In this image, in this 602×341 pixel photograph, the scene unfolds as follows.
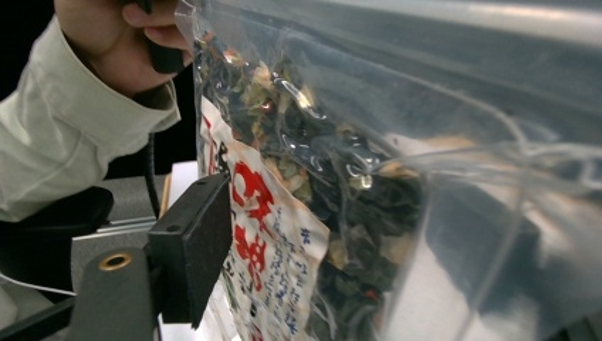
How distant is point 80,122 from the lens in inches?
10.85

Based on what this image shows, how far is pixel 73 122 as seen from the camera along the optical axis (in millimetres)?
275

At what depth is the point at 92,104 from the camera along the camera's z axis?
0.868 ft

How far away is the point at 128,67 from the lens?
0.25 meters

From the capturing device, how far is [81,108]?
0.873 feet

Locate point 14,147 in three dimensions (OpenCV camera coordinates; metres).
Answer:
(-0.269, -0.022, 0.289)

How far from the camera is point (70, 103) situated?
0.26 meters

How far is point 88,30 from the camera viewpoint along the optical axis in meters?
0.22

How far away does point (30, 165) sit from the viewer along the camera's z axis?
298 mm

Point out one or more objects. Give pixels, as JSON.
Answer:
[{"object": "bag", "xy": [320, 162]}]

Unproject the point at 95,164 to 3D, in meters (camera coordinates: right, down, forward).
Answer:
(-0.212, -0.006, 0.317)

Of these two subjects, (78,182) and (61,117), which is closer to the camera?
(61,117)

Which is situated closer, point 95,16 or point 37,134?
point 95,16

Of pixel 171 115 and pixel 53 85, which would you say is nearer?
pixel 53 85

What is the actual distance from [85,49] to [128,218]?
1.35 meters

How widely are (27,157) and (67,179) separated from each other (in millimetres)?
38

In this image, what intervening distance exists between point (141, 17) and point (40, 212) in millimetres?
280

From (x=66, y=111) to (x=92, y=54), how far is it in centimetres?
6.3
